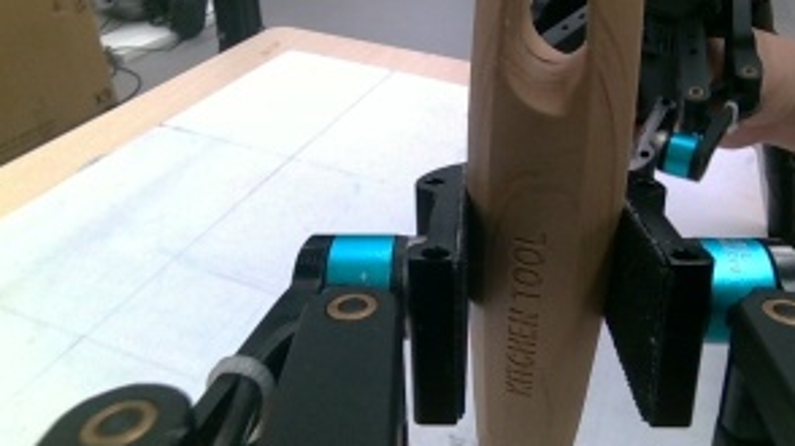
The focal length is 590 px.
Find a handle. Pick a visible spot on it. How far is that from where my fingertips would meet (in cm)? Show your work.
Where the fingertips would meet: pixel (529, 225), depth ≈ 11.4 cm
Handle: pixel (552, 98), depth ≈ 8.6 cm
Forward = object depth - fingertip depth = 8.6 - 11.4 = -2.8 cm
Right of the fingertips ≈ 0.1 cm
Down from the fingertips ≈ -2.0 cm
Distance = √(forward² + right² + down²) = √((-2.8)² + 0.1² + (-2.0)²) = 3.4 cm
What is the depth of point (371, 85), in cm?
60.3
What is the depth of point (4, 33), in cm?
142.7
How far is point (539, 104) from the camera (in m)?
0.085
